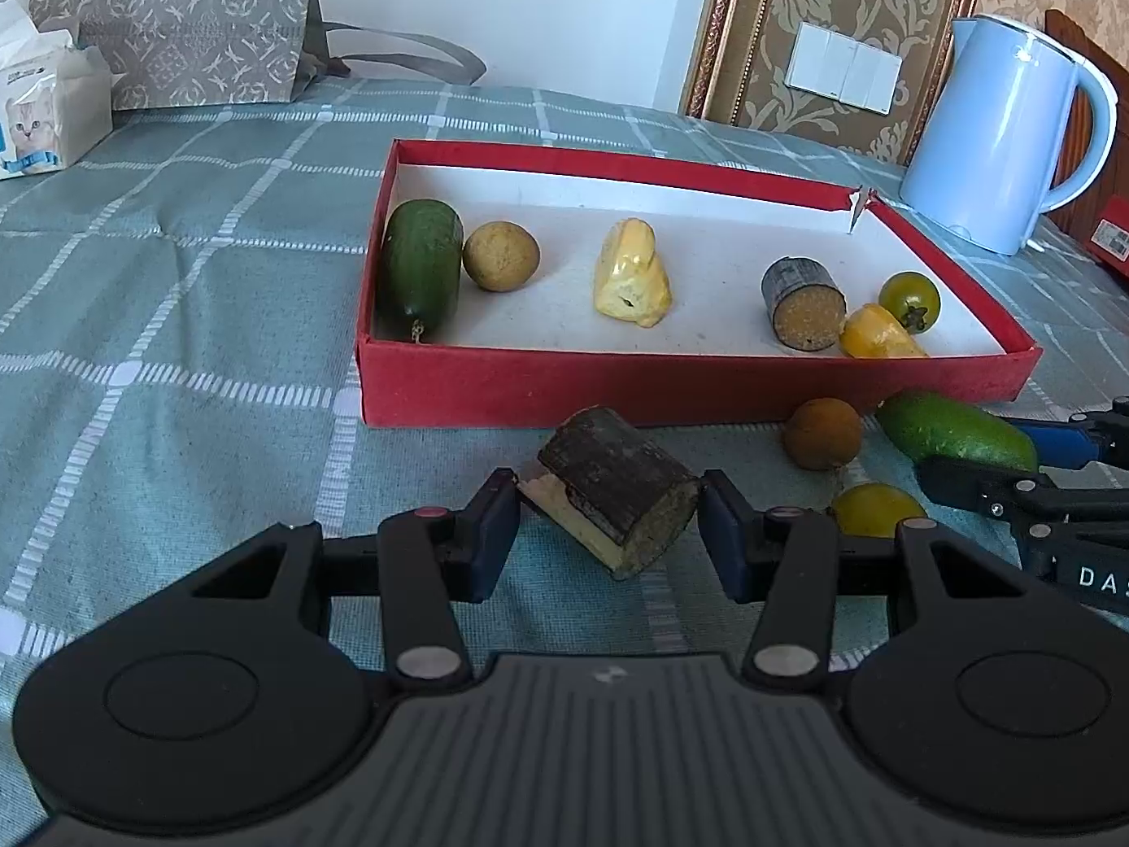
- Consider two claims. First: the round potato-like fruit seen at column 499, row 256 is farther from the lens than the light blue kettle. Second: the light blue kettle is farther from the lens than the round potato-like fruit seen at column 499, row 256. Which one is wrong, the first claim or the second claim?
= the first claim
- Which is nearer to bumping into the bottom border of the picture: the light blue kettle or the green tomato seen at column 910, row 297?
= the green tomato
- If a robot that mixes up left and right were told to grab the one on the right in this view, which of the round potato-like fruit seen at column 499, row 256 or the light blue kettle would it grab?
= the round potato-like fruit
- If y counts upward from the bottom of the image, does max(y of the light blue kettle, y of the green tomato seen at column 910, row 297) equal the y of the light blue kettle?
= yes
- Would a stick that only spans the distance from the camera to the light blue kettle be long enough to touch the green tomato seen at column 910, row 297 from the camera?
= yes
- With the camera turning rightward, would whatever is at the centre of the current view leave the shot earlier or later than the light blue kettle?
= earlier
